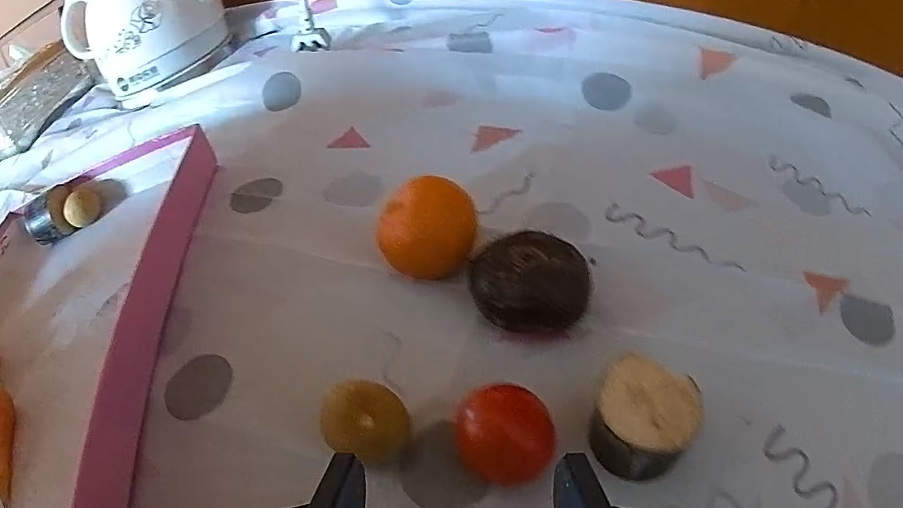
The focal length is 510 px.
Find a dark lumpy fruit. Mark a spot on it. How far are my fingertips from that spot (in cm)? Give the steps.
Where the fingertips would meet: pixel (461, 469), depth ~ 12.9 cm
Dark lumpy fruit: pixel (531, 284), depth ~ 17.2 cm
Forward = object depth - fingertip depth = 17.2 - 12.9 = 4.3 cm
Right of the fingertips ~ 2.4 cm
Down from the fingertips ~ -5.2 cm
Total distance = sqrt(forward**2 + right**2 + down**2) = sqrt(4.3**2 + 2.4**2 + (-5.2)**2) = 7.2 cm
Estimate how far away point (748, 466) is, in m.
0.143
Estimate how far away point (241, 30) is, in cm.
45.4
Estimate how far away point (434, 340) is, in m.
0.185
